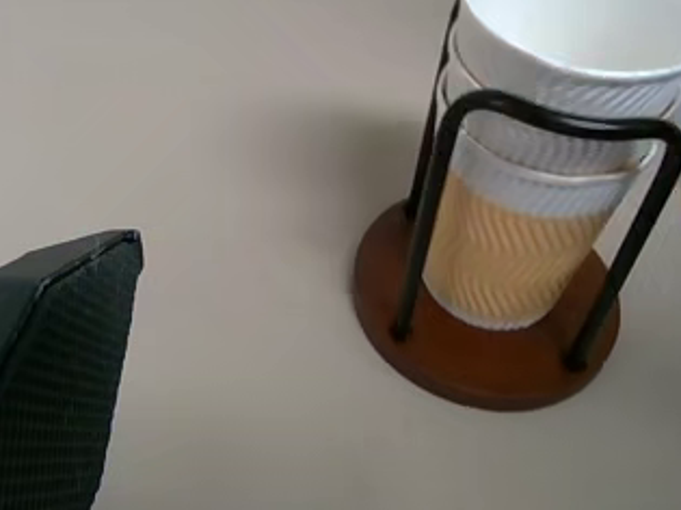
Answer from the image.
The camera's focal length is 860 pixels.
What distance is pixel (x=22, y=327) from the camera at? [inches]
Approximately 2.8in.
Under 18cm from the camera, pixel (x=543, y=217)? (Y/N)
N.
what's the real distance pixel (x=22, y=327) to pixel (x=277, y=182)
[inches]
Approximately 12.1in.
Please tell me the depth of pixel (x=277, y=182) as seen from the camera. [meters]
Approximately 0.377m.
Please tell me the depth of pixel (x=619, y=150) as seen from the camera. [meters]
Approximately 0.257m.
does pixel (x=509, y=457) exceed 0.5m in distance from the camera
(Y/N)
N.
